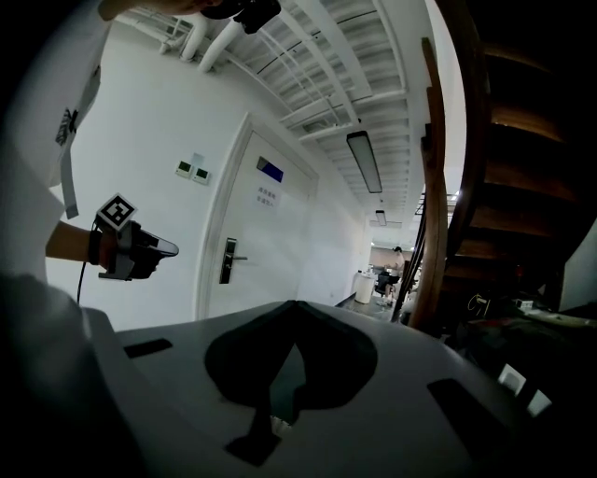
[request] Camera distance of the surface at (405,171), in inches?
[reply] Estimated at 68.2 in.
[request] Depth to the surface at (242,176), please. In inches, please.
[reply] Estimated at 37.9 in.
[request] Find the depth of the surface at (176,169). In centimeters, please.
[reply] I'd estimate 61.1 cm.
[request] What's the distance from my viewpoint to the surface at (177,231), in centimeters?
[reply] Somewhere near 66.5 cm.
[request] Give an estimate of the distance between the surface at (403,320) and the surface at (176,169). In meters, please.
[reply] They're about 2.176 m apart.
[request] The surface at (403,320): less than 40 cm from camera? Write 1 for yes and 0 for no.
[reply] 0
